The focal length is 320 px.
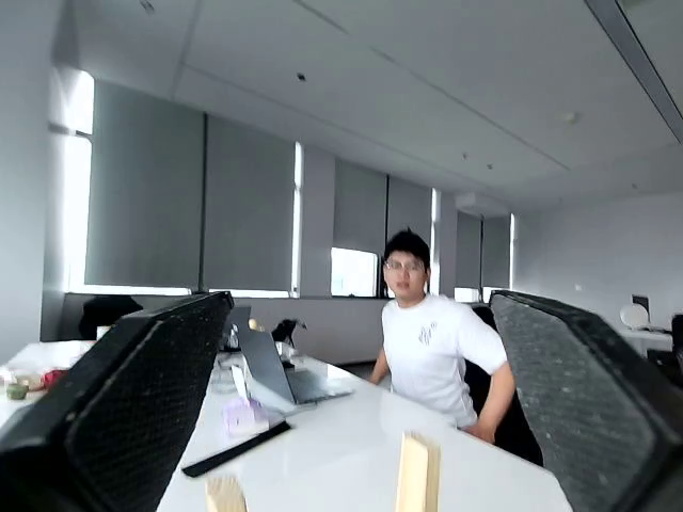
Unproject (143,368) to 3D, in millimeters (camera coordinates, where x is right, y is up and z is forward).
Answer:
(-38, -17, 59)

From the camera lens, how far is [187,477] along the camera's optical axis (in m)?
0.593

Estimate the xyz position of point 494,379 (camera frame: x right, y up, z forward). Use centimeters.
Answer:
(44.5, -32.0, 101.8)

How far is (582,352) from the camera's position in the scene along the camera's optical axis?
0.063m

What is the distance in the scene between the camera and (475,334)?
1.062m

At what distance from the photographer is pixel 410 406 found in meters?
0.985

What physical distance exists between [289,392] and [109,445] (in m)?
0.950

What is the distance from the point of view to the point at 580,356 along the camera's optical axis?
6.3cm

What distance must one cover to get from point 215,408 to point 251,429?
193 millimetres

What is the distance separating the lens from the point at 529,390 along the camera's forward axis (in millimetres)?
78

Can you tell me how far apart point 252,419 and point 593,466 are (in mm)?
839

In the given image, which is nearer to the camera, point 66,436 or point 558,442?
point 66,436

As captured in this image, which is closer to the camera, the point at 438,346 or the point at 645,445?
the point at 645,445

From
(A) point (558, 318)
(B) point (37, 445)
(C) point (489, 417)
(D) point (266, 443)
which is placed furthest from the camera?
(C) point (489, 417)

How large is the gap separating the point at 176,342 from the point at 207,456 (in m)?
0.743

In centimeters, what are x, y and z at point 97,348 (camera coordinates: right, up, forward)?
(-4.6, -1.3, 5.9)

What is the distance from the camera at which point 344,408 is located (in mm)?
952

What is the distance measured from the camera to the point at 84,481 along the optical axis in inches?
1.82

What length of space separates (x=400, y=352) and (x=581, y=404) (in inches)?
45.82

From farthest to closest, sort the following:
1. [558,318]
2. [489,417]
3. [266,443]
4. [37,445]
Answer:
[489,417]
[266,443]
[558,318]
[37,445]

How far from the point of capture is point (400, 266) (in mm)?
1132

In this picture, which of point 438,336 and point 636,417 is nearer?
point 636,417
